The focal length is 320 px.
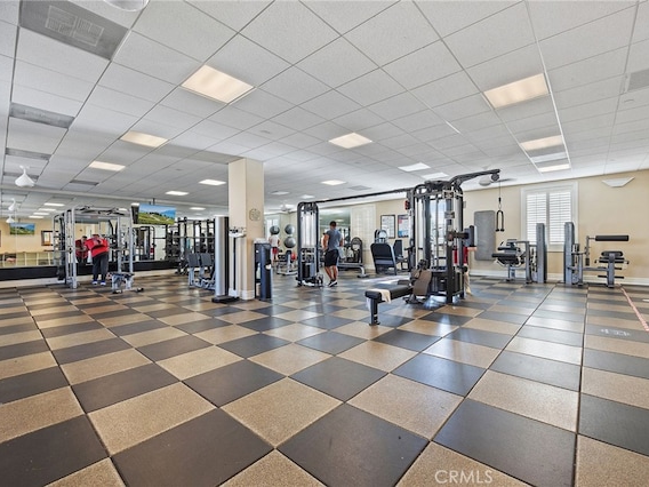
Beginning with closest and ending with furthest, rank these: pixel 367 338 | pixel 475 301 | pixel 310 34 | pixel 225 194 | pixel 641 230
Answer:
pixel 310 34 → pixel 367 338 → pixel 475 301 → pixel 641 230 → pixel 225 194

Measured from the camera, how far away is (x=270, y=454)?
1675 mm

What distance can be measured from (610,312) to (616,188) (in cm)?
567

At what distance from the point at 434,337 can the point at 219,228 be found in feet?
15.5

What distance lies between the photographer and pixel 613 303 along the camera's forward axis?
18.5ft

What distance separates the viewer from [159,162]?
7.33 m

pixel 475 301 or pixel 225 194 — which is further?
pixel 225 194

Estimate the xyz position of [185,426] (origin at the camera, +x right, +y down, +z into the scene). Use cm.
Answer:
(-85, 113, 193)

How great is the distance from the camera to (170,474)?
1537 mm

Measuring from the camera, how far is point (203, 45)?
308 cm

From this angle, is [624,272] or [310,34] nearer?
[310,34]

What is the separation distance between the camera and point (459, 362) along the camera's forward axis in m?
2.92

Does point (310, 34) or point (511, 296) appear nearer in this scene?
point (310, 34)

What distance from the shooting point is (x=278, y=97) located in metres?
4.17

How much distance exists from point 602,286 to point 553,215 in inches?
97.3

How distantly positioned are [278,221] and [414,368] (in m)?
16.3

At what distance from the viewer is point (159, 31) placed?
9.42 ft

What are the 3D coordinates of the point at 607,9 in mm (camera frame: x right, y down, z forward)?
(2348, -1939, 2615)

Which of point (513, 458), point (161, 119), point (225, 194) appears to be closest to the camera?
point (513, 458)

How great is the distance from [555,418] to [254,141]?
5580mm

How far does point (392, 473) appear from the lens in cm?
153

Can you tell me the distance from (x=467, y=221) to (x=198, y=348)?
10234mm

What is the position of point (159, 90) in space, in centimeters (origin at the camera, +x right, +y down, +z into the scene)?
(-207, -191, 395)
